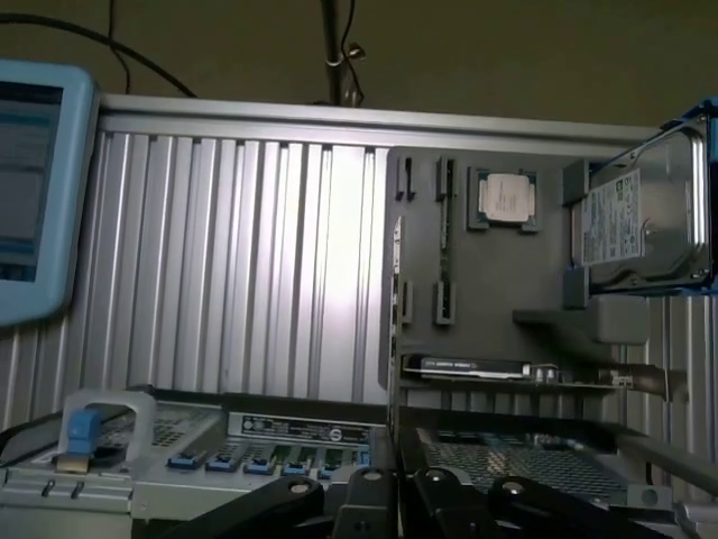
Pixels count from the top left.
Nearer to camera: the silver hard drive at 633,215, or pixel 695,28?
the silver hard drive at 633,215

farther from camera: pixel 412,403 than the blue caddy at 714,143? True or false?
true

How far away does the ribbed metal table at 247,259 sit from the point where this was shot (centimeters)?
39.8 cm

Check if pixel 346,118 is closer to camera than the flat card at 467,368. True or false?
false

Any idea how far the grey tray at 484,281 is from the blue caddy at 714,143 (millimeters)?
186 mm

